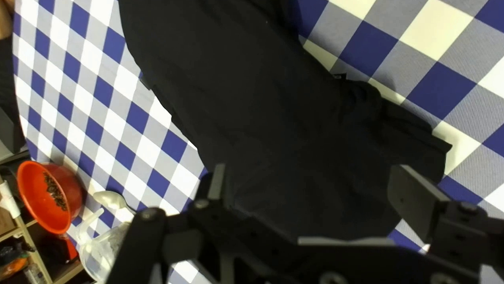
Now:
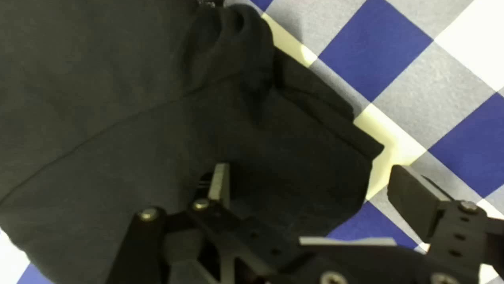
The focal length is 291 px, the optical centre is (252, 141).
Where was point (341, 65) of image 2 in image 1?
[421, 101]
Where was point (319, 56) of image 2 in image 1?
[407, 97]
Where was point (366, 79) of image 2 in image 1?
[437, 107]
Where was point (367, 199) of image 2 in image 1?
[446, 175]
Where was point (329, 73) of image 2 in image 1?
[414, 106]
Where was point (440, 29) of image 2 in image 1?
[480, 77]
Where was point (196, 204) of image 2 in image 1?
on the gripper
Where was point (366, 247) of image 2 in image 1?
on the gripper
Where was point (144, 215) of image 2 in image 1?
on the gripper
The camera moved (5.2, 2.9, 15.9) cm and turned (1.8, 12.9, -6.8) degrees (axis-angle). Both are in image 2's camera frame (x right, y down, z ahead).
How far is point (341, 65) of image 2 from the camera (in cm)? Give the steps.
Same point in image 1: (421, 101)
Lens distortion: small
Without the rotation = (421, 101) rotated by (-1.8, -12.9, 6.8) degrees = (345, 128)
Shift in y = 128 - 65 = 63 px
Pixels from centre = 128 - 141 = -13 px
Depth = (focal length × move down - pixels from centre × move ahead) / shift = (291 × 2.9 - (-13) × 15.9) / 63 = (843.9 - (-206.7)) / 63 = 1050.6 / 63 = 16.7 cm
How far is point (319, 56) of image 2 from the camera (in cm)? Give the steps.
Same point in image 1: (407, 97)
Lens distortion: small
Without the rotation = (407, 97) rotated by (-1.8, -12.9, 6.8) degrees = (334, 123)
Shift in y = 123 - 56 = 67 px
Pixels from centre = 123 - 141 = -18 px
Depth = (focal length × move down - pixels from centre × move ahead) / shift = (291 × 2.9 - (-18) × 15.9) / 67 = (843.9 - (-286.2)) / 67 = 1130.1 / 67 = 16.9 cm
